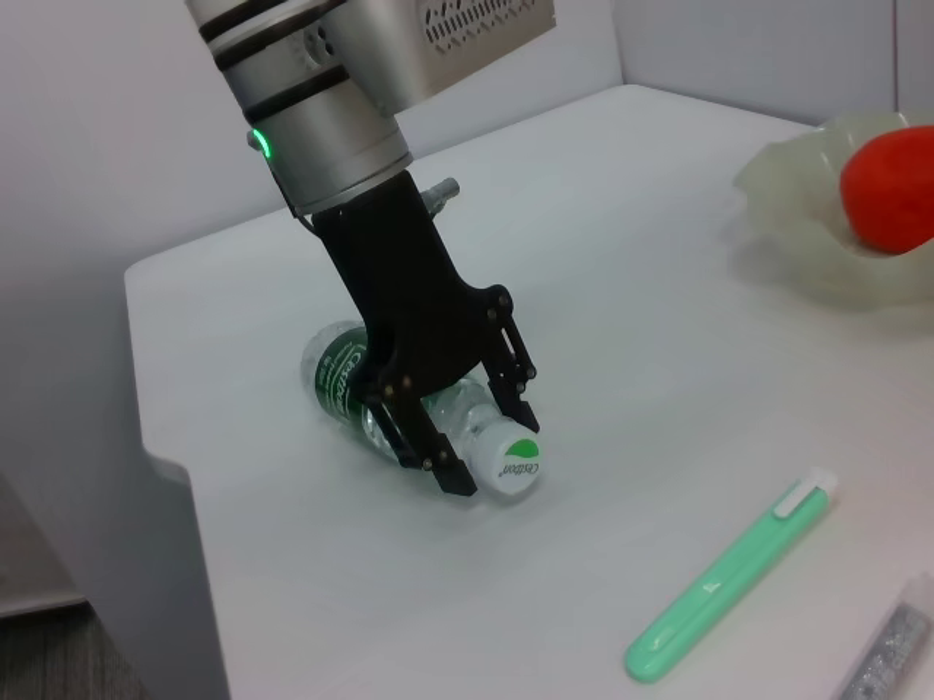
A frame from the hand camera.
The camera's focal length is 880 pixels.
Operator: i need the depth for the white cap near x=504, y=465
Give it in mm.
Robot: 417 millimeters
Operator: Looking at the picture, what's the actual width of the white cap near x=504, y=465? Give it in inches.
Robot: 1.4 inches
